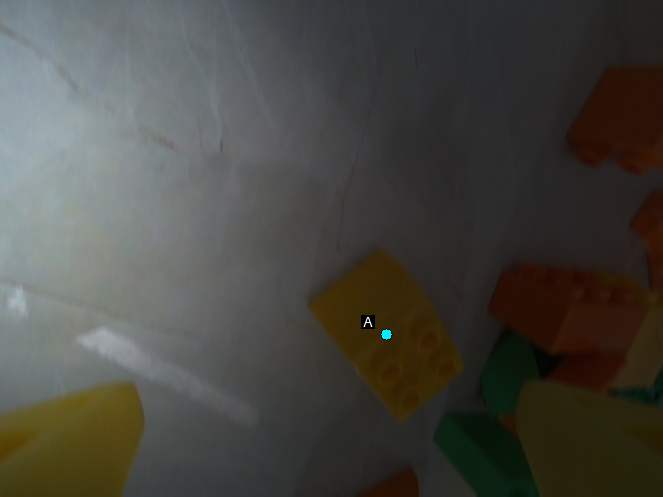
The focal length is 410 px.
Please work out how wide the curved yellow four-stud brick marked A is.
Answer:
Approximately 1.2 inches
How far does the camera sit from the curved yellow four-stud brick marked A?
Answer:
Approximately 5.0 inches
